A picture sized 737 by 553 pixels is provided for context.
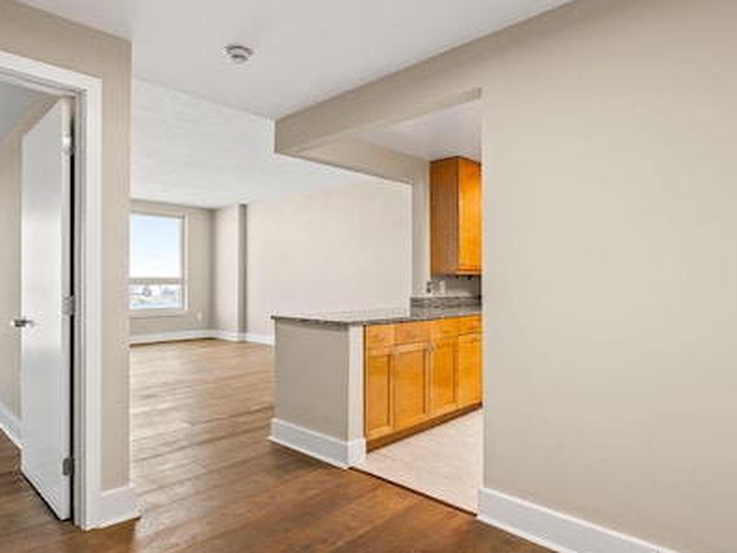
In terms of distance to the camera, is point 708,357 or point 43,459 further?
point 43,459

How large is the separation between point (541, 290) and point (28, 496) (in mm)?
2791

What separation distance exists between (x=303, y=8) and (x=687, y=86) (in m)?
1.53

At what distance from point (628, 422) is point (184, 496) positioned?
2.15 metres

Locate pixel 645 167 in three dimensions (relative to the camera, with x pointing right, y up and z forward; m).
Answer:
(1.05, 0.42, 1.96)

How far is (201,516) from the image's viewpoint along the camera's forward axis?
7.70ft

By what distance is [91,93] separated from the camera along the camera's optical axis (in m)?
2.21

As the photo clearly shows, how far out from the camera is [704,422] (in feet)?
6.01

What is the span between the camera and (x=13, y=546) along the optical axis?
2.03m

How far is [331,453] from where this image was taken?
124 inches

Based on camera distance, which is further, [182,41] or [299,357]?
[299,357]

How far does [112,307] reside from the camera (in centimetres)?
228

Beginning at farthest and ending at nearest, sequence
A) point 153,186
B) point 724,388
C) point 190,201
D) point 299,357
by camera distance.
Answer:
point 190,201 > point 153,186 > point 299,357 > point 724,388

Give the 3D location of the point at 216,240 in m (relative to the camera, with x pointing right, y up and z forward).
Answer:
(-3.02, 0.71, 9.54)

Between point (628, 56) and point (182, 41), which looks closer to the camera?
point (628, 56)

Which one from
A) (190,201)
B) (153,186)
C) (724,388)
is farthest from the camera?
(190,201)

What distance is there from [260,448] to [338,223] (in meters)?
4.74

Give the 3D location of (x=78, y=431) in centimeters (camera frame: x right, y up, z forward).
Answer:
(-135, -72, 222)

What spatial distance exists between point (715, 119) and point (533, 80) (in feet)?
2.38

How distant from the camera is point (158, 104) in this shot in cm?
371

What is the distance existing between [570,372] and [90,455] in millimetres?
2162

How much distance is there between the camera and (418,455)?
10.7ft

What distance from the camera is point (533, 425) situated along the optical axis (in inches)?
88.1
